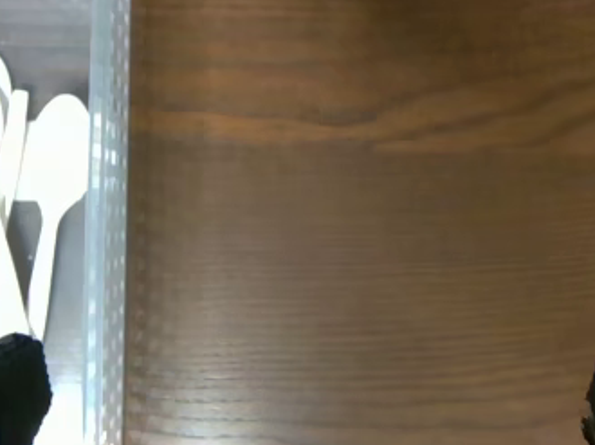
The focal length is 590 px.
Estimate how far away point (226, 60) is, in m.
0.35
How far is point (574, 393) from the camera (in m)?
0.35
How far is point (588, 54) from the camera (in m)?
0.36
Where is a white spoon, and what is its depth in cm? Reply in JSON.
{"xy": [53, 184], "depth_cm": 32.9}
